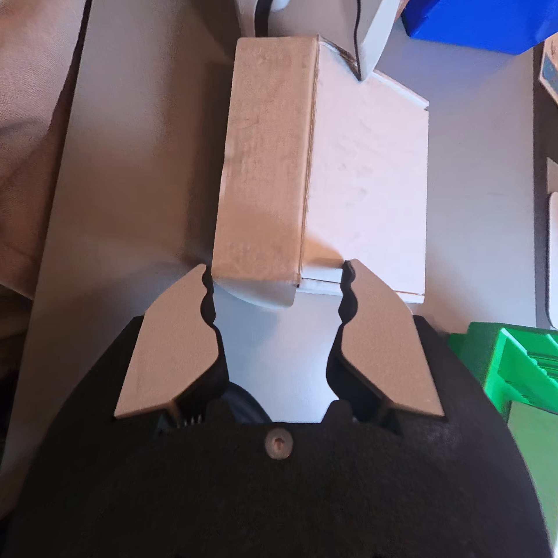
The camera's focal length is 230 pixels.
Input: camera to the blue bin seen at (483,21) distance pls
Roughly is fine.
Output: It's about 0.26 m away.
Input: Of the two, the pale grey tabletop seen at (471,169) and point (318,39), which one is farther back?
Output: It's the pale grey tabletop seen at (471,169).
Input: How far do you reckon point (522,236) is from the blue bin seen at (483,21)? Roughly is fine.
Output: Around 0.27 m.
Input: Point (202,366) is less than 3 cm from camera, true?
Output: No.
